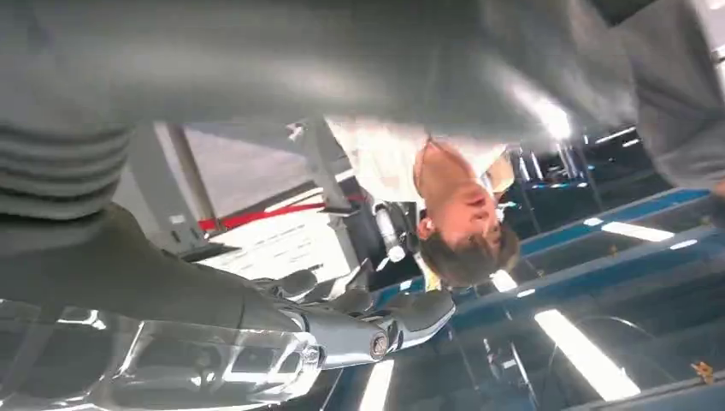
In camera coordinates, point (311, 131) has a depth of 3.61 m.
